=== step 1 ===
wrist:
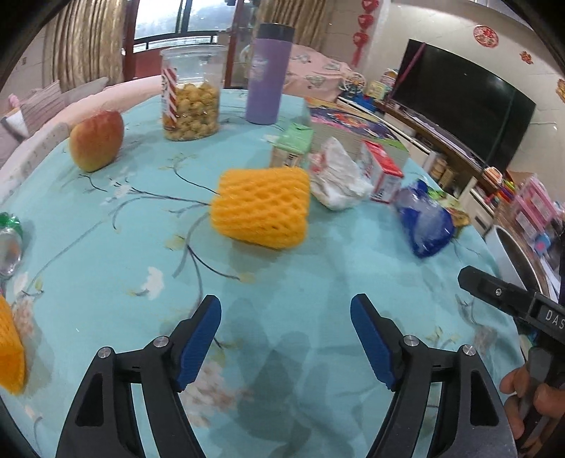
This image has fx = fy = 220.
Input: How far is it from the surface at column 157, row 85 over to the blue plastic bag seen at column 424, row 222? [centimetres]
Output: 195.0 cm
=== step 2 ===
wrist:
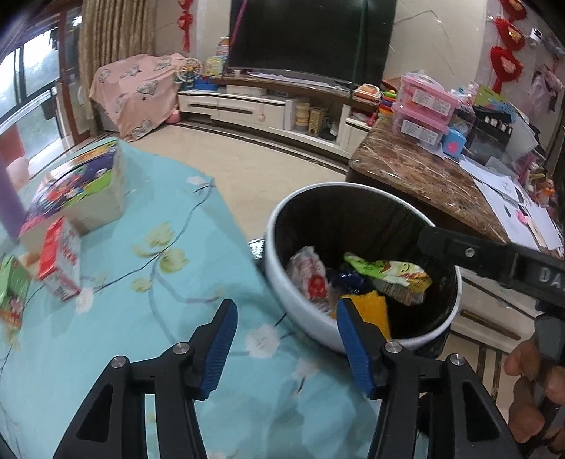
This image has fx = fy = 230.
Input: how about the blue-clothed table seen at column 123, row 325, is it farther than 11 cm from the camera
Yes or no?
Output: yes
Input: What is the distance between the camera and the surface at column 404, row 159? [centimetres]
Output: 52.1 cm
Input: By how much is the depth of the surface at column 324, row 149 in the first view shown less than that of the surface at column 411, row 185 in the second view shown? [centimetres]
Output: 21.2 cm
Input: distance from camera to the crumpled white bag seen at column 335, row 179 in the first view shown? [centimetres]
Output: 20.5 cm
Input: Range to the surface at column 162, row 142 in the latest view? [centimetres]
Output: 152.2 cm
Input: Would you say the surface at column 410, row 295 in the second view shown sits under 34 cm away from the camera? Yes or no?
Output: yes
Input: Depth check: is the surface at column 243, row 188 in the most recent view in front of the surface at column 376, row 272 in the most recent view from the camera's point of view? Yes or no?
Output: no
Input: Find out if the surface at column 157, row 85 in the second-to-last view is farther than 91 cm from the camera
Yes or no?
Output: yes
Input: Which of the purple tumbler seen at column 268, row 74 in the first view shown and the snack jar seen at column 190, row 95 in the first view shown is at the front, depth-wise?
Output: the snack jar
